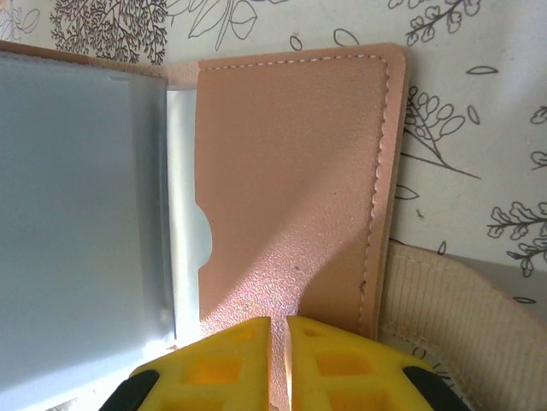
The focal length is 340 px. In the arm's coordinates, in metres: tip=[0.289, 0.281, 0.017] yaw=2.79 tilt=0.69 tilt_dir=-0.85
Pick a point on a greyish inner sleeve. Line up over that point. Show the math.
Greyish inner sleeve: pixel (77, 198)
Spot straight below the gripper: (282, 331)
Gap right in the image ≈ -0.045 m
Gap up in the image ≈ 0.039 m
Image right, in the arm's axes = (cos(yaw), sin(yaw)) = (cos(2.79), sin(2.79)) = (-0.939, 0.344)
Image up, in the arm's axes = (-sin(yaw), cos(yaw)) = (-0.344, -0.939)
Move = gap right * image right + gap up * image up = -0.045 * (-0.939, 0.344) + 0.039 * (-0.344, -0.939) = (0.029, -0.052) m
Goal = tip + move = (0.289, 0.281) + (0.029, -0.052) = (0.318, 0.229) m
Distance to move = sqrt(0.029^2 + (-0.052)^2) = 0.060 m
Lined up already (within 0.02 m)? 0.060 >= 0.02, so no
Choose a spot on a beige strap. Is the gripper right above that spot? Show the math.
Beige strap: pixel (453, 307)
Spot straight below the gripper: (282, 331)
Gap right in the image ≈ 0.042 m
Gap up in the image ≈ 0.016 m
Image right, in the arm's axes = (cos(yaw), sin(yaw)) = (cos(2.79), sin(2.79)) = (-0.939, 0.344)
Image up, in the arm's axes = (-sin(yaw), cos(yaw)) = (-0.344, -0.939)
Move = gap right * image right + gap up * image up = 0.042 * (-0.939, 0.344) + 0.016 * (-0.344, -0.939) = (-0.045, -0.001) m
Goal = tip + move = (0.289, 0.281) + (-0.045, -0.001) = (0.244, 0.280) m
Distance to move = sqrt((-0.045)^2 + (-0.001)^2) = 0.045 m
Lined up (within 0.02 m)? 0.045 >= 0.02, so no
